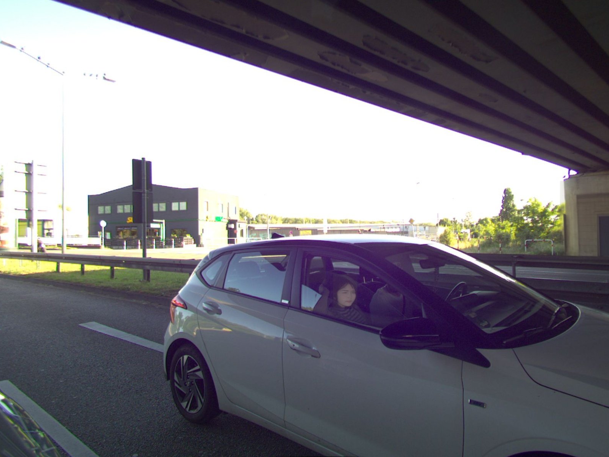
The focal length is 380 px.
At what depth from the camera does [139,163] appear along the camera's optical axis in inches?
442

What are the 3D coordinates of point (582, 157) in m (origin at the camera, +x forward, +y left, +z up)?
(17.61, -13.28, 3.31)

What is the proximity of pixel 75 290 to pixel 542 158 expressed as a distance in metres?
19.9

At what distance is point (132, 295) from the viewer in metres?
8.96

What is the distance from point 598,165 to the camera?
64.1ft

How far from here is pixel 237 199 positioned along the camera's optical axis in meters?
57.8

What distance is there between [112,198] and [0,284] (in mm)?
43023

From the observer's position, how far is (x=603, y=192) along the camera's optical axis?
1979 centimetres

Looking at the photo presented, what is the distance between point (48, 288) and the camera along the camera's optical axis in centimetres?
1149

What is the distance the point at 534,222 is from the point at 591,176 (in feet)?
100

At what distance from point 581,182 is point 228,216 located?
1709 inches

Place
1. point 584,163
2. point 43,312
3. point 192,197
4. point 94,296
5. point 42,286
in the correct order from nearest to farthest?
1. point 43,312
2. point 94,296
3. point 42,286
4. point 584,163
5. point 192,197

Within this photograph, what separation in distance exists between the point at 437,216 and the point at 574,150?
21.1 meters

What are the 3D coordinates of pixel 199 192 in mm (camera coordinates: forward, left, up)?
(48769, 13273, 4424)

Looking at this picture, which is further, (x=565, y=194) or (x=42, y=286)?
(x=565, y=194)

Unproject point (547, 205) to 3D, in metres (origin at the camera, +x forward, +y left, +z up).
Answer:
(47.39, -31.02, 2.84)

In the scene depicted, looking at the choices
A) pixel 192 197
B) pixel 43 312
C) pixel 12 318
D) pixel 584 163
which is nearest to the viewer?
pixel 12 318

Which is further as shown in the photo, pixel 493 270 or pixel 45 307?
pixel 45 307

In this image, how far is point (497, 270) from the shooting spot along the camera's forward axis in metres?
2.76

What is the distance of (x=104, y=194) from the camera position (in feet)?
174

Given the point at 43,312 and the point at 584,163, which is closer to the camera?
the point at 43,312

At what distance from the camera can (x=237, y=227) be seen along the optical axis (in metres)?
55.4

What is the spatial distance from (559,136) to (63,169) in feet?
73.9
